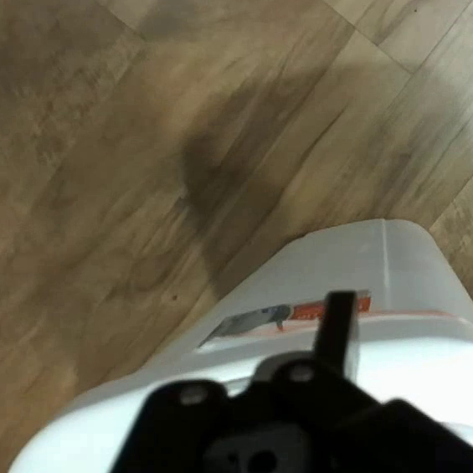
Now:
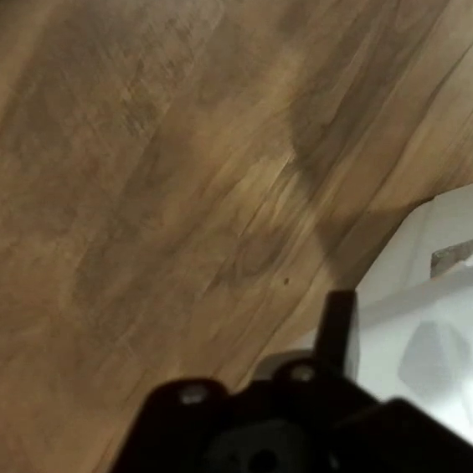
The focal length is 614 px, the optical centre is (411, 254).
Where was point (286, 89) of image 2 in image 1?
[181, 135]
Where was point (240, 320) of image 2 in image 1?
[132, 329]
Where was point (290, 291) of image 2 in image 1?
[178, 306]
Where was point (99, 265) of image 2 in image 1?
[5, 274]
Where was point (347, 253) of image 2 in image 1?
[229, 277]
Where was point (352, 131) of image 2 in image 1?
[238, 174]
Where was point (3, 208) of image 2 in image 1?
out of view
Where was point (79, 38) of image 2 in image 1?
out of view
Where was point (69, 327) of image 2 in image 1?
out of view
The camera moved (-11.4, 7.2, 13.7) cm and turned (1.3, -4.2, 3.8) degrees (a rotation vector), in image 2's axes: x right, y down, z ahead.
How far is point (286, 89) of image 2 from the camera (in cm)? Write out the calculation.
Match in image 1: (181, 135)
Lens distortion: small
Corrected for the turn = (181, 135) rotated by (-1.3, 4.2, -3.8) degrees = (225, 166)
Shift in y = 166 − 89 = 77 px
Pixels from centre = 166 − 254 = -88 px
Depth = (focal length × move down − pixels from centre × move ahead) / shift = (614 × 7.2 − (-88) × 13.7) / 77 = (4420.8 − (-1205.6)) / 77 = 5626.4 / 77 = 73.1 cm
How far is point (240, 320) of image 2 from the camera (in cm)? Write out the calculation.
Match in image 1: (132, 329)
Lens distortion: small
Corrected for the turn = (132, 329) rotated by (-1.3, 4.2, -3.8) degrees = (190, 357)
Shift in x = 190 − 240 = -50 px
Pixels from centre = 190 − 411 = -221 px
Depth = (focal length × move right − pixels from centre × move ahead) / shift = (614 × (-11.4) − (-221) × 13.7) / (-50) = (-6999.6 − (-3027.7)) / (-50) = -3971.9 / (-50) = 79.4 cm
